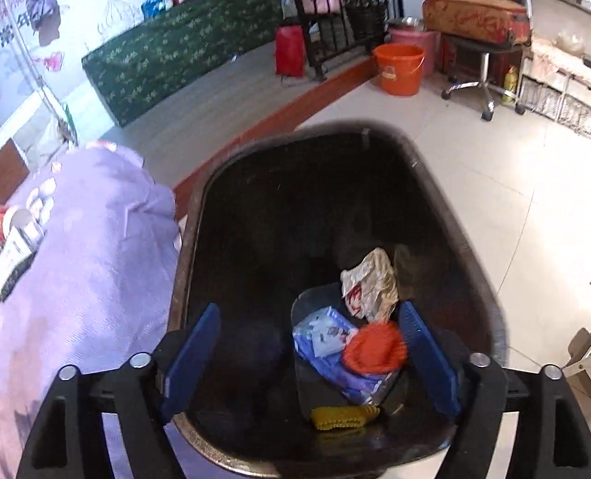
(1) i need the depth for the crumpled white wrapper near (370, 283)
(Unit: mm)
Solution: 389 millimeters
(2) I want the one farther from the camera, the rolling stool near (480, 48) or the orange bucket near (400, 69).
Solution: the orange bucket
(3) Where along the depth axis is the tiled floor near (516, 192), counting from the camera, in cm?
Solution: 83.3 centimeters
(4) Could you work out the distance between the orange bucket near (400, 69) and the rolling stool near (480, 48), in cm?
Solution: 47.9 centimeters
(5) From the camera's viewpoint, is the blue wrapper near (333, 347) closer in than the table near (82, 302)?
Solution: no
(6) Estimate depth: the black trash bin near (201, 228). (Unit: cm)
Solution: 23.5 centimeters
